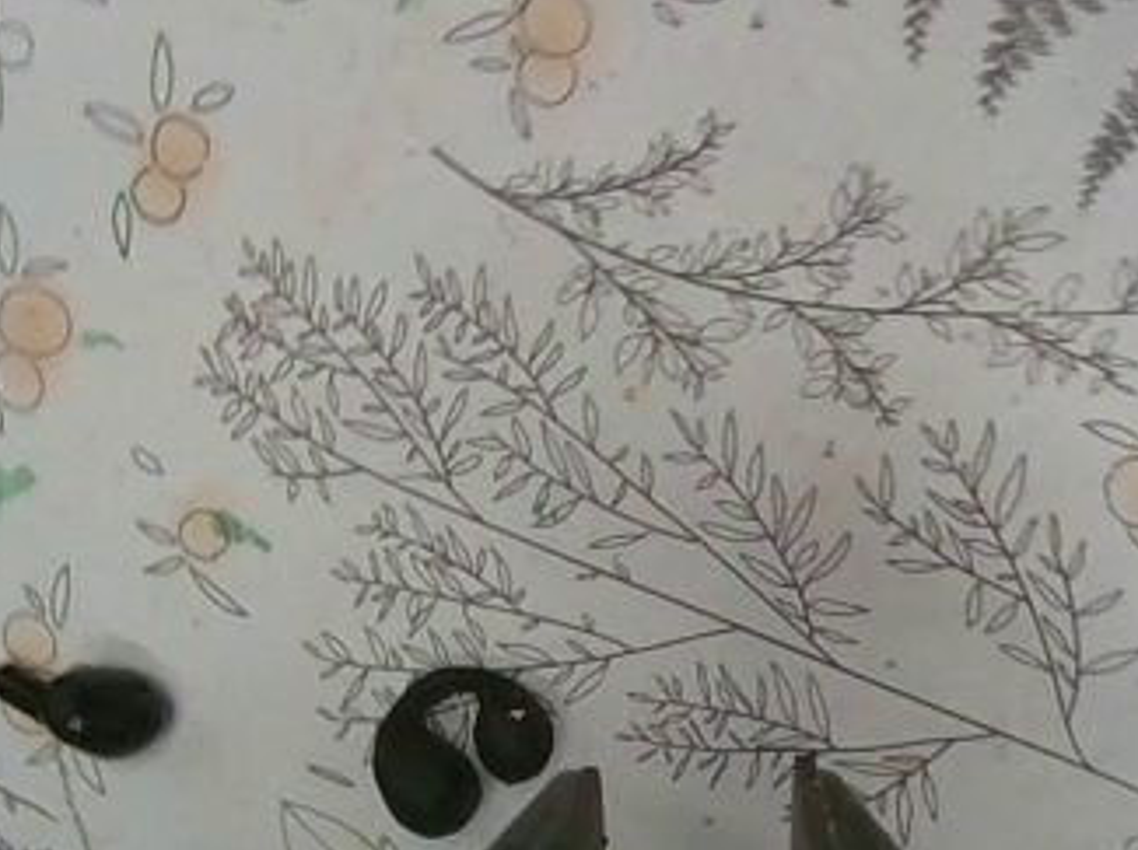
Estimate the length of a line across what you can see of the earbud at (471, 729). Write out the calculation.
Physical size ≈ 2.7 cm
Edges: (381, 793), (527, 691)
Size in pixels = √((527 - 381)² + (793 - 691)²) = 178 px
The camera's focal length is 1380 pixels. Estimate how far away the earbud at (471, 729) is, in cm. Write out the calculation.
Depth = focal length · physical size / size in pixels = 1380 · 2.7 / 178 = 20.9 cm
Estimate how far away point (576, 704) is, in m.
0.208
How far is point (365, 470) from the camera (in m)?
0.209
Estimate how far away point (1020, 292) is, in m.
0.188
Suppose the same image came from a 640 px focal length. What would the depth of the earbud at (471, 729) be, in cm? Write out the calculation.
Depth = focal length · physical size / size in pixels = 640 · 2.7 / 178 = 9.7 cm
